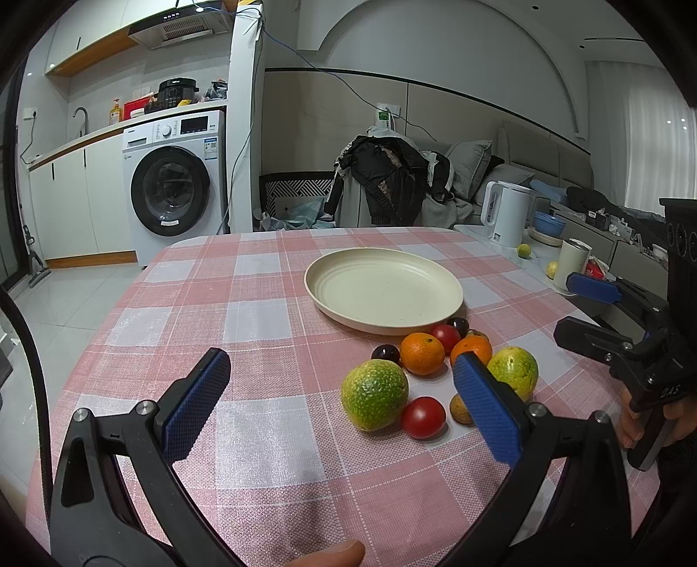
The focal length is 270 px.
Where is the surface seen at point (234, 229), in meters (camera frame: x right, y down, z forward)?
(-0.607, -0.252, 1.418)

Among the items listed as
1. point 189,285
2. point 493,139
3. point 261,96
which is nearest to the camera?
point 189,285

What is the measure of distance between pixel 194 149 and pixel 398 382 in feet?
4.758

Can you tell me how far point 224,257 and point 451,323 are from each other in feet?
1.240

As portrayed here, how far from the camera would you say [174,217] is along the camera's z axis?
4.141ft

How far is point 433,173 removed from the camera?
1.314 m

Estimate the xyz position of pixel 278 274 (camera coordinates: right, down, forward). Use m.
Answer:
(-0.095, 0.000, 0.394)

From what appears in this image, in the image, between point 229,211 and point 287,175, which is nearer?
point 229,211

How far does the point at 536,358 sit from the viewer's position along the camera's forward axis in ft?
0.757

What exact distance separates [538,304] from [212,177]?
1.443 meters

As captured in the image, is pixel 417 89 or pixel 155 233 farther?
pixel 417 89

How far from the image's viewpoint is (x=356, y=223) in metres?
1.287

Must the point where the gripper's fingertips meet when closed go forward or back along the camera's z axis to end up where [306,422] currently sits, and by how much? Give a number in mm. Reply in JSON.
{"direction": "forward", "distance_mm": 48}

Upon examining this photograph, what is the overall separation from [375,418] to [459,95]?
2471mm

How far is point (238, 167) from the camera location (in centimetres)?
127.6

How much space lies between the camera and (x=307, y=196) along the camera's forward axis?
1939 mm

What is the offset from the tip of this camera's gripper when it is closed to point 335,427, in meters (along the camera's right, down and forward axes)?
(-0.005, 0.079, 0.046)

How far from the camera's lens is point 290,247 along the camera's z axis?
19.34 inches

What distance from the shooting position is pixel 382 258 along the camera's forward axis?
0.418 metres

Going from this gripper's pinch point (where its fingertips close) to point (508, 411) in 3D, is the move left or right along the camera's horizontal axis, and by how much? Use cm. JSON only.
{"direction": "right", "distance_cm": 5.2}

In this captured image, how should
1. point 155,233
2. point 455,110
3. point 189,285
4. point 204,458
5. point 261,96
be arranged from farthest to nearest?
point 455,110, point 261,96, point 155,233, point 189,285, point 204,458

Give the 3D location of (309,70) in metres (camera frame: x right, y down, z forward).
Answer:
(-0.235, -1.477, 1.533)

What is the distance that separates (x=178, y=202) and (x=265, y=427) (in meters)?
1.560

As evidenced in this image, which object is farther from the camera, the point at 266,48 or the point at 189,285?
the point at 266,48

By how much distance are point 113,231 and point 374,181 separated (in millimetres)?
1748

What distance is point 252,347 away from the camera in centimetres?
25.1

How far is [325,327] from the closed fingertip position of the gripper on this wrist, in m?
0.159
